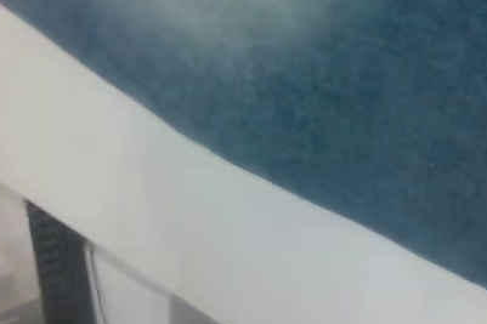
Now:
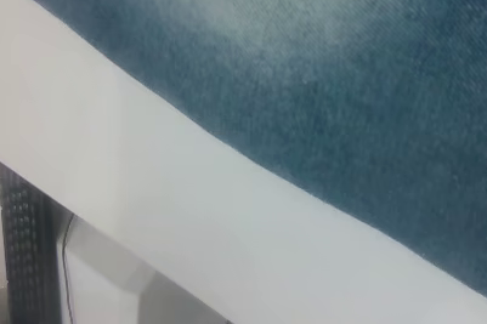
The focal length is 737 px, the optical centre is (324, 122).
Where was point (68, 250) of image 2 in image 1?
[96, 257]
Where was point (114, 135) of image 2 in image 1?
[97, 142]
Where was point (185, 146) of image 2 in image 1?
[164, 149]
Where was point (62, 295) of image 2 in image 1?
[95, 301]
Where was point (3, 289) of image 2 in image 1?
[37, 299]
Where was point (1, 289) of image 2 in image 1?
[36, 299]
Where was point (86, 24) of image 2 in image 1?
[56, 31]
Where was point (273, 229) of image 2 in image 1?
[258, 230]
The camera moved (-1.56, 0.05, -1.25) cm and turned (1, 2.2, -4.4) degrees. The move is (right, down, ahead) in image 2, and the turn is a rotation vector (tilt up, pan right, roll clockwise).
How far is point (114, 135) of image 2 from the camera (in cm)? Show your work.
In image 1: (97, 142)
Lens distortion: small
With the camera's turn undone = (97, 142) rotated by (-1, -2.2, 4.4) degrees = (64, 136)
Disparity in x = 64 - 114 = -50 px
Pixels from centre = 64 - 324 = -260 px
Depth = (focal length * move right - pixels from centre * move ahead) / disparity = (737 * (-1.56) - (-260) * (-1.25)) / (-50) = (-1149.72 - 325) / (-50) = -1474.72 / (-50) = 29.5 cm
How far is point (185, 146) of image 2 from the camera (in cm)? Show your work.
In image 1: (164, 149)
Lens distortion: small
With the camera's turn undone = (164, 149) rotated by (-1, -2.2, 4.4) degrees = (132, 149)
Disparity in x = 132 - 185 = -53 px
Pixels from centre = 132 - 324 = -192 px
Depth = (focal length * move right - pixels from centre * move ahead) / disparity = (737 * (-1.56) - (-192) * (-1.25)) / (-53) = (-1149.72 - 240) / (-53) = -1389.72 / (-53) = 26.2 cm
